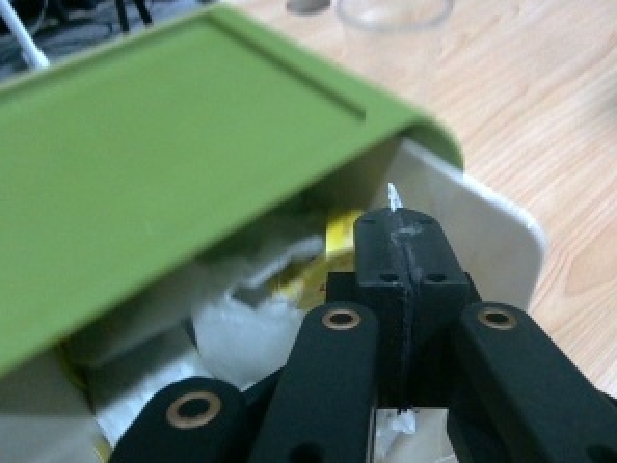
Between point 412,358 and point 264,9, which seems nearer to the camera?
point 412,358

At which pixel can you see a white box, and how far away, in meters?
(491, 227), 0.129 meters

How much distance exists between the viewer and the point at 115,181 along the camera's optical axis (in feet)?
0.453

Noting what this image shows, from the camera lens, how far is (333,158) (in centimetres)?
12.6

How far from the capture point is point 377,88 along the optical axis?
0.478ft

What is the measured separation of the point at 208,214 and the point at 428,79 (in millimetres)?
217

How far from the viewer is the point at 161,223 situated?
4.86 inches

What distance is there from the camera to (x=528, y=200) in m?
0.275

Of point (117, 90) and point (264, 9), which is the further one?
point (264, 9)

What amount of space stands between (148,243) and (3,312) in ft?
0.111

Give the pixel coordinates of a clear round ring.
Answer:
(395, 3)

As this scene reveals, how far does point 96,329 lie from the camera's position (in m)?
0.183

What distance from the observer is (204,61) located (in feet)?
0.586

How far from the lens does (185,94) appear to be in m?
0.165

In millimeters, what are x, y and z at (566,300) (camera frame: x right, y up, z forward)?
(138, -37, 228)

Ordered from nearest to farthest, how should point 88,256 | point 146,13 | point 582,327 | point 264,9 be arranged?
1. point 88,256
2. point 582,327
3. point 264,9
4. point 146,13

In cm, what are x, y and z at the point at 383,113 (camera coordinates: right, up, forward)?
(2.3, 3.6, 13.7)
